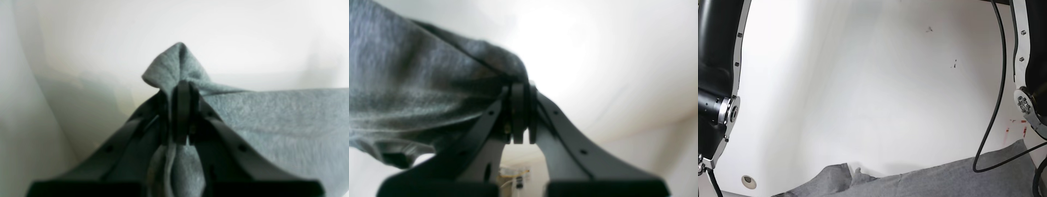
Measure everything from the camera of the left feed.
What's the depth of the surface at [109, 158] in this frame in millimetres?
58 millimetres.

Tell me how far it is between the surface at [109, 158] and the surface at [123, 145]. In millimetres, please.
8 millimetres.

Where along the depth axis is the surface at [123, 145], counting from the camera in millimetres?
65 millimetres.

